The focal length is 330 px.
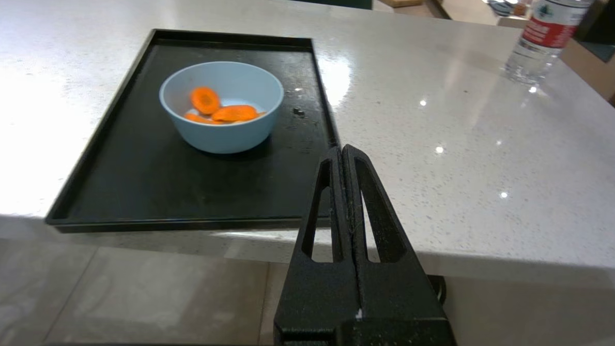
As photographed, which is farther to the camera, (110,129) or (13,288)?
(13,288)

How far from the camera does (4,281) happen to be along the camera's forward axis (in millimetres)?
1080

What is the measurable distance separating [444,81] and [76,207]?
49.3cm

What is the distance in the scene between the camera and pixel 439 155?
1.249ft

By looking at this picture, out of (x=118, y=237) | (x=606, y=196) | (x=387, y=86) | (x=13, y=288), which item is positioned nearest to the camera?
(x=118, y=237)

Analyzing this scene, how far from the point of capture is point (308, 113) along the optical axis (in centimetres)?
39.5

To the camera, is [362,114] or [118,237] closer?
[118,237]

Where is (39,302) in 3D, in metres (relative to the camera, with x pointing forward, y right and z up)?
(1.048, -0.837, -0.403)

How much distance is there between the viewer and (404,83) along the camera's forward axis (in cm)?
48.8

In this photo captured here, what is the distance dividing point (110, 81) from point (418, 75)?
0.422 metres

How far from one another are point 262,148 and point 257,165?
0.082 ft

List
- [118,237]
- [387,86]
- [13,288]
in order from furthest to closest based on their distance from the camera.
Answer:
[13,288], [387,86], [118,237]

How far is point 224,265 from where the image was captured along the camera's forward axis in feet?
3.923

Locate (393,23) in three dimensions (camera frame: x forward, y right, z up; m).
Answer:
(0.651, 0.169, 0.297)

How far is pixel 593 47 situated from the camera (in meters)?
2.085

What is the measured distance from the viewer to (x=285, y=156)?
0.339 m

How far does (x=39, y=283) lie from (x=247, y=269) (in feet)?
2.178

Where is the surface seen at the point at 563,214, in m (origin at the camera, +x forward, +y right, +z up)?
(0.338, 0.266, -0.044)

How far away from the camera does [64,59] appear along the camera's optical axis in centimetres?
41.2

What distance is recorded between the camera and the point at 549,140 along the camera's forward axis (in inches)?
16.98

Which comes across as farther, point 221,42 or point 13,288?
point 13,288

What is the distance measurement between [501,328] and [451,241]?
21.06 inches

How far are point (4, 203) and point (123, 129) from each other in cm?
11.3
